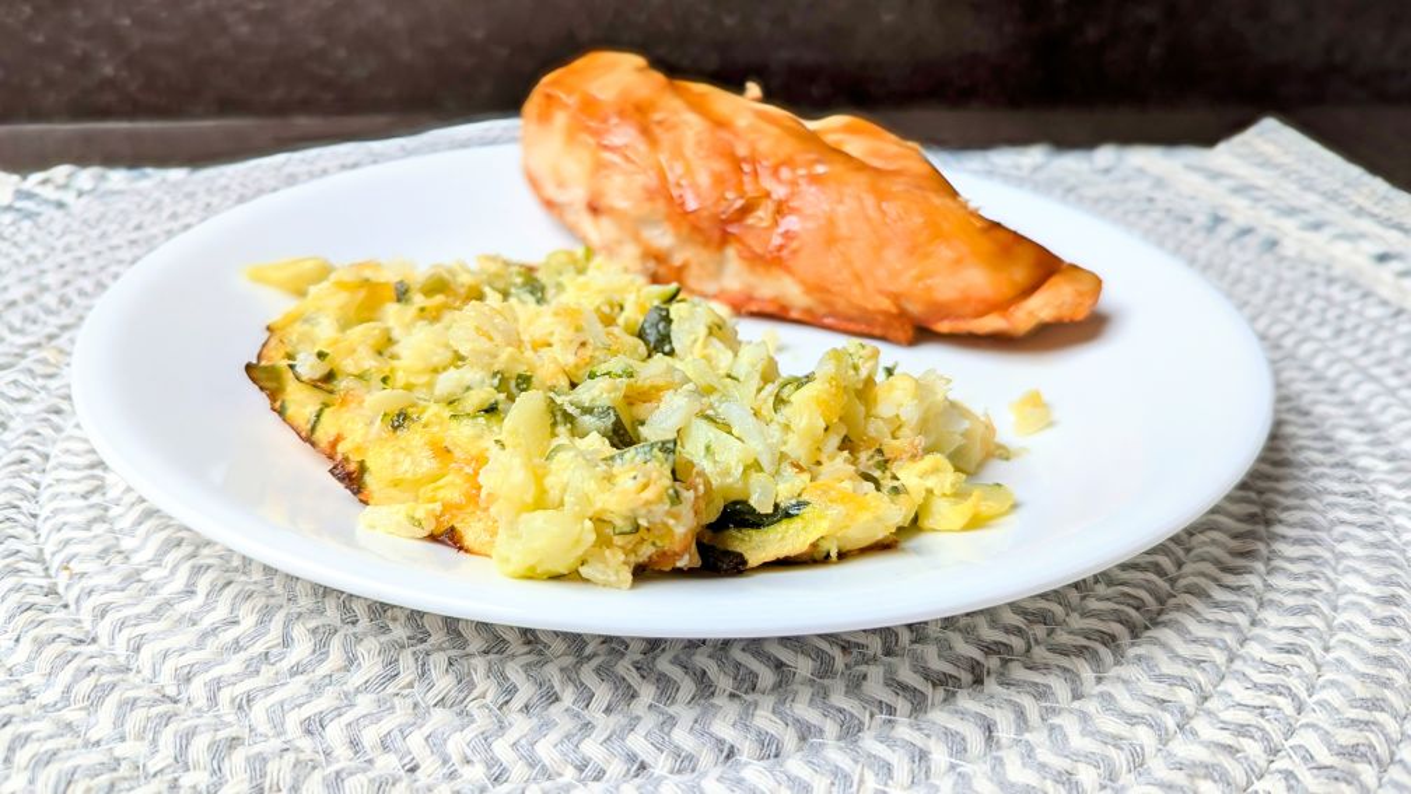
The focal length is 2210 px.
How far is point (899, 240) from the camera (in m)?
0.513
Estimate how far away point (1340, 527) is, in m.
0.463
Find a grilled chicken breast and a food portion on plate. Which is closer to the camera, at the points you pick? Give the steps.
Grilled chicken breast: pixel (780, 209), depth ≈ 52.9 cm
Food portion on plate: pixel (608, 422), depth ≈ 42.4 cm
Compare the depths: 42.4 < 52.9
Closer to the camera: food portion on plate
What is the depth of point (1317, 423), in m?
0.508
